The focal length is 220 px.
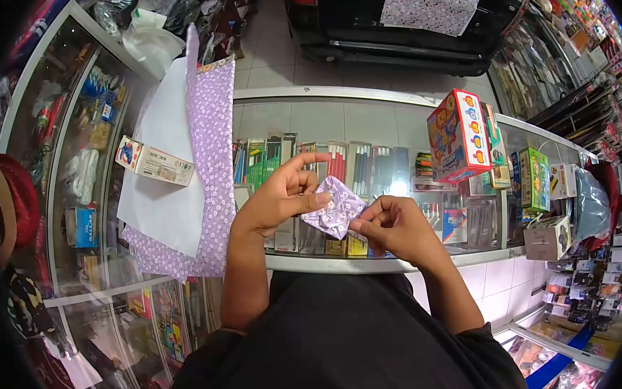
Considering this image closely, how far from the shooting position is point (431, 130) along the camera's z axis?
387 mm

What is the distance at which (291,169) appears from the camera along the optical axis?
307 millimetres

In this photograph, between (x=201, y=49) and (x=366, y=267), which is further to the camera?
(x=201, y=49)

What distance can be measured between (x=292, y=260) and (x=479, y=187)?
0.586 meters

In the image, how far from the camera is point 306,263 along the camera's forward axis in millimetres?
381

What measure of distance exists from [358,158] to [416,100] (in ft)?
0.840

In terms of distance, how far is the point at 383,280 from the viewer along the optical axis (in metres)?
0.363

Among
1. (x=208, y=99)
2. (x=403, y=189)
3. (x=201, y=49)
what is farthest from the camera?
(x=201, y=49)

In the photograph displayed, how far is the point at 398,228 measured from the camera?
0.262 meters

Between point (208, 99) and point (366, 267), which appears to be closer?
point (366, 267)

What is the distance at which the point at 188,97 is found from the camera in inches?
13.98

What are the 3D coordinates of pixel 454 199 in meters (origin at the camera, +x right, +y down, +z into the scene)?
(0.444, 0.019, 0.578)

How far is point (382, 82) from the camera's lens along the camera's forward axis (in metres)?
1.496

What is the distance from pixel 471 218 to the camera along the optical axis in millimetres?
542

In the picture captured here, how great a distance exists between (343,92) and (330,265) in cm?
34.8

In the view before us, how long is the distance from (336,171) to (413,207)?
0.361 m

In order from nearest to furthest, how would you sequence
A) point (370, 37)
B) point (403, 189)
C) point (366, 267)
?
point (366, 267), point (403, 189), point (370, 37)

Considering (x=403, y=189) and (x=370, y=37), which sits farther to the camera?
(x=370, y=37)

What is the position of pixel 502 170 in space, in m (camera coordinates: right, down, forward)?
(0.446, -0.053, 0.367)

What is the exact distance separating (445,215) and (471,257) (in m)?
0.221

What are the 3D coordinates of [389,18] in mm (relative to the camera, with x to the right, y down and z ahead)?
(371, -857, 767)

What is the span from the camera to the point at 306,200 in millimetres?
282

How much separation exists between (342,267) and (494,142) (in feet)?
1.249
